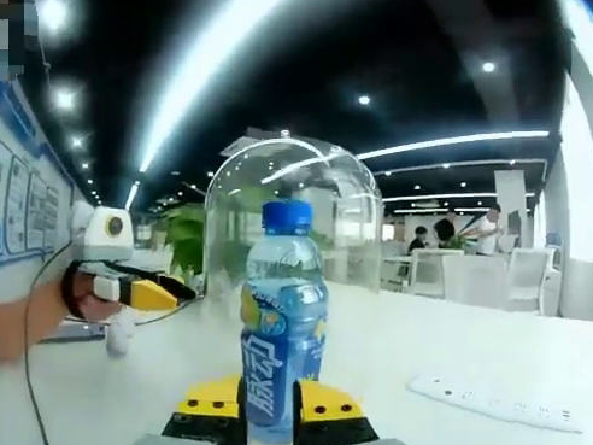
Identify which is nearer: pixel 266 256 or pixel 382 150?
pixel 266 256

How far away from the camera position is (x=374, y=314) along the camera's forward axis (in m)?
0.654

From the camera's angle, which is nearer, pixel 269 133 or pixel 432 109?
pixel 432 109

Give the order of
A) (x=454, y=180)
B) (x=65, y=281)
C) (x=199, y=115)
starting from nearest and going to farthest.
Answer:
(x=65, y=281)
(x=199, y=115)
(x=454, y=180)

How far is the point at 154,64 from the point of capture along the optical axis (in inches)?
81.38

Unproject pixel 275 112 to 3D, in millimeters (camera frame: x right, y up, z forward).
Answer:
(-260, 1528, 3306)

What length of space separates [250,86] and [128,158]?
9.422 ft

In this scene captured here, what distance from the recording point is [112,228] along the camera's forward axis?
25.2cm

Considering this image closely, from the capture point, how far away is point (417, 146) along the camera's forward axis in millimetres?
3612

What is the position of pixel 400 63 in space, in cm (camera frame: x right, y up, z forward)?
(112.8, 171.2, 216.6)

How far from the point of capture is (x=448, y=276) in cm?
104.7

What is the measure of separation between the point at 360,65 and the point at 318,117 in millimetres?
1154

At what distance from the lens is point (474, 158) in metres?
3.773

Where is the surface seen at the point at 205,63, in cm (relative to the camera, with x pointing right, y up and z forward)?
(-89.6, 172.7, 220.5)

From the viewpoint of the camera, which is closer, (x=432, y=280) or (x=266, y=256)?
(x=266, y=256)

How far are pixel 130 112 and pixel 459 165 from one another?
553.7 cm

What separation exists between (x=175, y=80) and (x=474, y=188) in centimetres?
607.4

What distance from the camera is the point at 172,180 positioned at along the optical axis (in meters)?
5.117

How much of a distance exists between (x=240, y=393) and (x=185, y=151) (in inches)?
186.69

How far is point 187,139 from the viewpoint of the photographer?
380.6 centimetres

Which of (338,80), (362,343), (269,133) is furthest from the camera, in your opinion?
(269,133)

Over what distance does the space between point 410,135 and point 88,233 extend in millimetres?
4041

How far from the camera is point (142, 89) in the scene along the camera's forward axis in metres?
2.415
